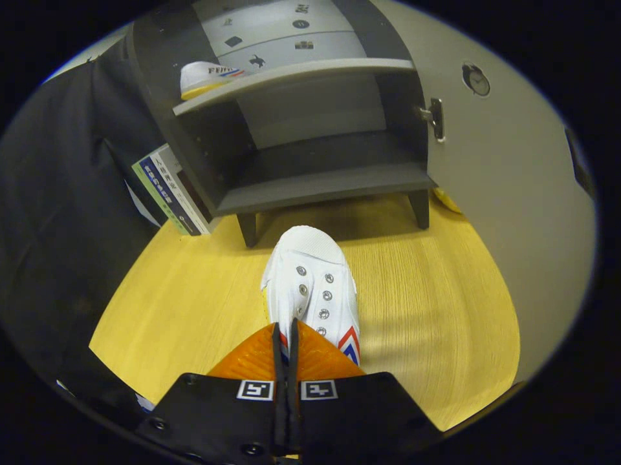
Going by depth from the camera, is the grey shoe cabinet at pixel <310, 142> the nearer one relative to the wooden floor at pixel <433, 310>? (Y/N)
N
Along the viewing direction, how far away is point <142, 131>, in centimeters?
43.7
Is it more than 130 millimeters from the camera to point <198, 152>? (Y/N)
Y
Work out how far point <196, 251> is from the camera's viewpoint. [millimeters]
416
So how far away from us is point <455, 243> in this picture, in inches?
11.8
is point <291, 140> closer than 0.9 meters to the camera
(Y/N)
Y
